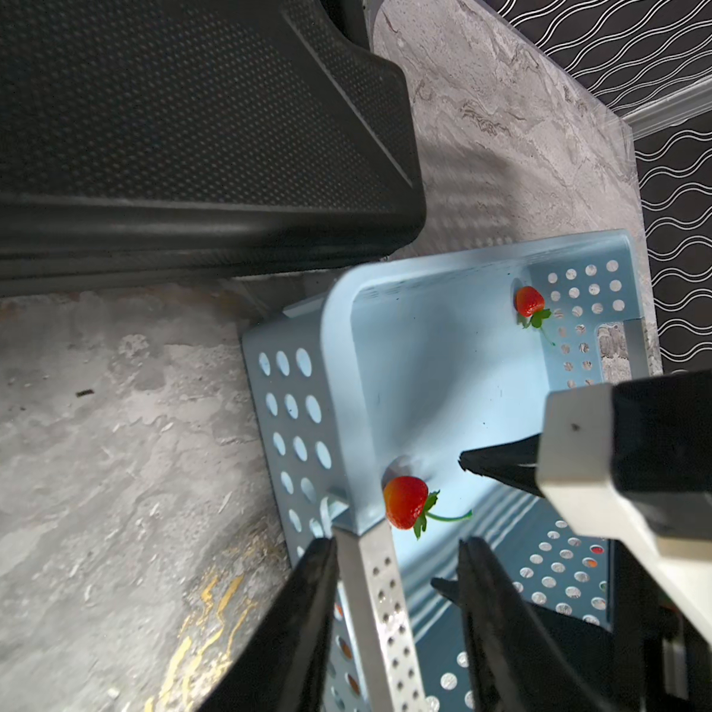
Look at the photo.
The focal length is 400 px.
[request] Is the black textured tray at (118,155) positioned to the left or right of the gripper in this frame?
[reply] left
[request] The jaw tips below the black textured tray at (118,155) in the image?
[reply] yes
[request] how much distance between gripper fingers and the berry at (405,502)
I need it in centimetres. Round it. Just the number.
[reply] 13
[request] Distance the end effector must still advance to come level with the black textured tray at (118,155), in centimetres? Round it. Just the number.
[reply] 4
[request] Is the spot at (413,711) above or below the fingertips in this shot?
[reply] below
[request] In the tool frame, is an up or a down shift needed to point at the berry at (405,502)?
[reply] down
